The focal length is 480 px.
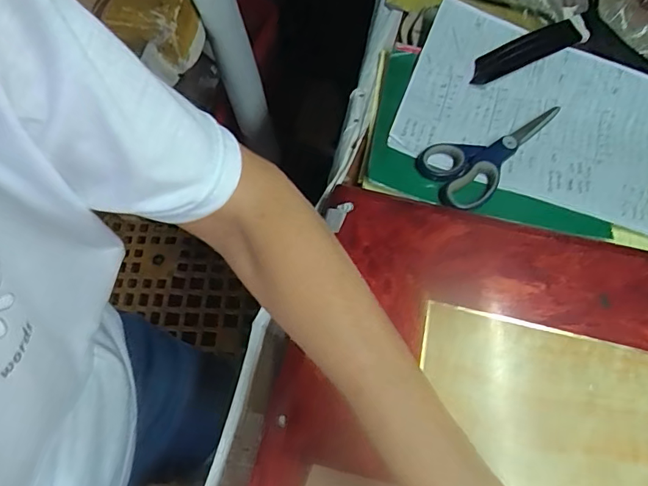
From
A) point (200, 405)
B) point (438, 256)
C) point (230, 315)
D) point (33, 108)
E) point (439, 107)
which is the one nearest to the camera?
point (33, 108)

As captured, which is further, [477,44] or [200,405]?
[477,44]

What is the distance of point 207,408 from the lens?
0.496 m

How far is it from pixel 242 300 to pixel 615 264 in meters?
0.811

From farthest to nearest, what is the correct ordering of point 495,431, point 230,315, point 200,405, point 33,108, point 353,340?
point 230,315 > point 200,405 > point 495,431 > point 353,340 > point 33,108

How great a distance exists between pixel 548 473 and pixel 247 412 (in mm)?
235

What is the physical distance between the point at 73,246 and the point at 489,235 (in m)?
0.338

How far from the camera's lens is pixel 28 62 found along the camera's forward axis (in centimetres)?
18.3

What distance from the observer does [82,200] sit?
0.778 feet

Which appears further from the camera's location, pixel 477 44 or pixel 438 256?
pixel 477 44

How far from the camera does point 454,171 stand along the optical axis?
1.628ft

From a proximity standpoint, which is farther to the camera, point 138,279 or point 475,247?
point 138,279

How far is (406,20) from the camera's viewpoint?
611 millimetres

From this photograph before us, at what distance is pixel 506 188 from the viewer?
1.660 feet

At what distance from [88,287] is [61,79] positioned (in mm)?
156

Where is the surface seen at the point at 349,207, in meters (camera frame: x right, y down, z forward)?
(0.024, -0.032, 0.443)

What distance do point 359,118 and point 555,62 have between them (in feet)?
0.849

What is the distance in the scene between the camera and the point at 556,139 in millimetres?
555

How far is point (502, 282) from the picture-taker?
0.419 meters

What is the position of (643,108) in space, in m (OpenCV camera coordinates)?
(0.382, -0.160, 0.580)

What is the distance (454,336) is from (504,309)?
52 mm

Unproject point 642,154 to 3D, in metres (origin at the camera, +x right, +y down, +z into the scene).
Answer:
(0.366, -0.101, 0.558)

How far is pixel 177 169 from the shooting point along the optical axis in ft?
0.766
